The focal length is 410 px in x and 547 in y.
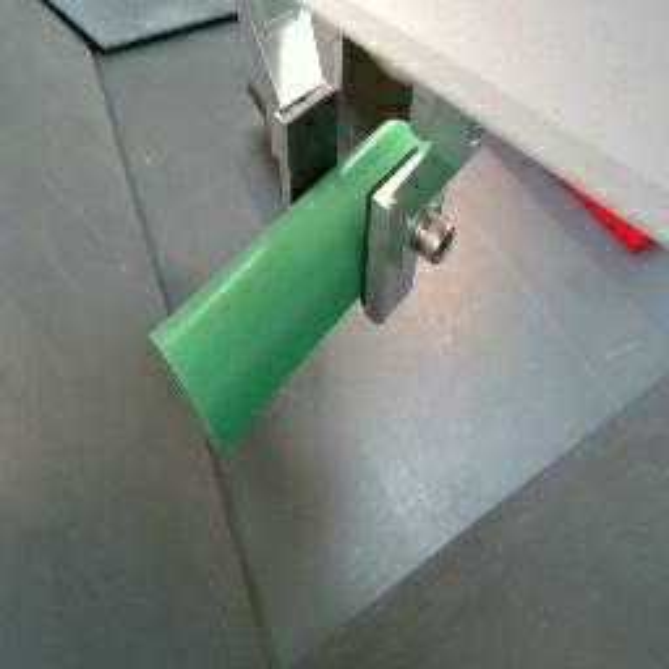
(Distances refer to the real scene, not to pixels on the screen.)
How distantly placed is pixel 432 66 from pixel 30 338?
21.0cm

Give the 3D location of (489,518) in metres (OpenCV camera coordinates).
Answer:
(0.090, 0.077, 0.224)

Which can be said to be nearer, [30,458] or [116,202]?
[30,458]

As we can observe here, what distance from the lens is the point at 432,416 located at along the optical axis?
263mm

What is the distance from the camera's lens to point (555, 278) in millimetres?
319

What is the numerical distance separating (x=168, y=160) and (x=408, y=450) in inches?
11.41

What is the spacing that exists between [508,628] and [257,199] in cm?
29.1

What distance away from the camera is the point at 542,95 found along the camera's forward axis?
6.1 centimetres

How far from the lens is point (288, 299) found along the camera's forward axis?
0.408ft

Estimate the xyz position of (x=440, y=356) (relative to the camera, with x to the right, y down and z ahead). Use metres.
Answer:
(0.079, 0.012, 0.284)

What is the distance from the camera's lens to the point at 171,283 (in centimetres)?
30.9

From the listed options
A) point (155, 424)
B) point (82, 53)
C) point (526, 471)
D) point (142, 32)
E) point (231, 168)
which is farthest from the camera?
point (142, 32)

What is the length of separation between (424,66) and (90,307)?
0.741 feet

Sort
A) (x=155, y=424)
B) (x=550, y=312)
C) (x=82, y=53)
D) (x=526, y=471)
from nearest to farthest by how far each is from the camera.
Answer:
1. (x=155, y=424)
2. (x=526, y=471)
3. (x=550, y=312)
4. (x=82, y=53)

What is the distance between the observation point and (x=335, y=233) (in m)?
0.132

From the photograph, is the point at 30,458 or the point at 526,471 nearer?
the point at 30,458

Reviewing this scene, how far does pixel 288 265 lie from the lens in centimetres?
12.5

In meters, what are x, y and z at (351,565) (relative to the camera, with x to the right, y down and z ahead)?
(0.013, 0.095, 0.222)

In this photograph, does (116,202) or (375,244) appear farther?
(116,202)

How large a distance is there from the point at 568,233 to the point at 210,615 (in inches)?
13.41

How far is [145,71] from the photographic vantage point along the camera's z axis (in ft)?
1.444

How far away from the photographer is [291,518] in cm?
23.2

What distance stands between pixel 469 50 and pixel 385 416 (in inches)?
8.23
